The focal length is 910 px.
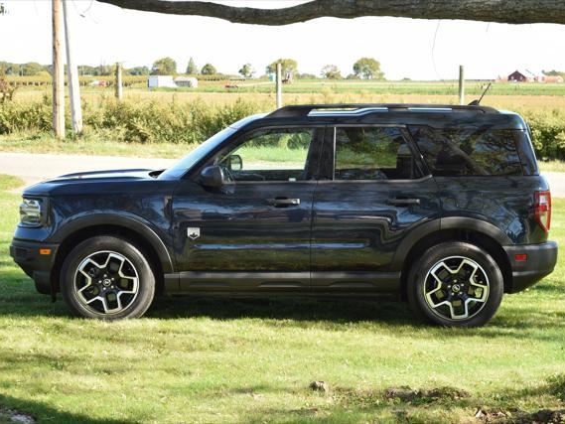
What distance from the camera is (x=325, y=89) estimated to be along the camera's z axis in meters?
27.9

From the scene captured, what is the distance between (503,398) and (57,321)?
3.85 metres

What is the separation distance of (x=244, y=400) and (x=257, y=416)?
317 millimetres

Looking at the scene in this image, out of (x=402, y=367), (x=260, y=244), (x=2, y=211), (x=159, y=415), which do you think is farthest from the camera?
(x=2, y=211)

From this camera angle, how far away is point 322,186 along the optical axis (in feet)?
24.2

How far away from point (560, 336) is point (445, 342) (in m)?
0.97

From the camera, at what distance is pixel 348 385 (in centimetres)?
551

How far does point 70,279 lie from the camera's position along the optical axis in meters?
7.38

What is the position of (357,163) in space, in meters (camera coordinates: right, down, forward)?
(0.62, -0.40, 7.46)

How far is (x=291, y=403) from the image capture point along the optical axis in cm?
512

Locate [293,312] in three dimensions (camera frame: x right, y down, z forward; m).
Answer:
(0.10, 0.89, 8.00)

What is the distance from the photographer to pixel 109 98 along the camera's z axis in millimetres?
28718

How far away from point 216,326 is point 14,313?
1.83m

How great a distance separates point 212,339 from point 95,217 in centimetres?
145

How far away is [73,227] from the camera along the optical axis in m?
7.43

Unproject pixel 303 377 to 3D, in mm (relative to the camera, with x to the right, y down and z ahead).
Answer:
(132, 1053, 5754)

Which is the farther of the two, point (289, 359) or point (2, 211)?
point (2, 211)

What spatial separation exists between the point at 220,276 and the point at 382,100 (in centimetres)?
2192

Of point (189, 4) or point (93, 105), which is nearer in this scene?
point (189, 4)

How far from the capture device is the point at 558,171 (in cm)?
2120

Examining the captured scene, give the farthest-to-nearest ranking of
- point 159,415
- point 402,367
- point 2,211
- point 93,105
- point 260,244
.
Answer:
point 93,105 → point 2,211 → point 260,244 → point 402,367 → point 159,415

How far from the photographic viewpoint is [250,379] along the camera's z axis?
18.6 feet

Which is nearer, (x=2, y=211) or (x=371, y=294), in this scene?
(x=371, y=294)
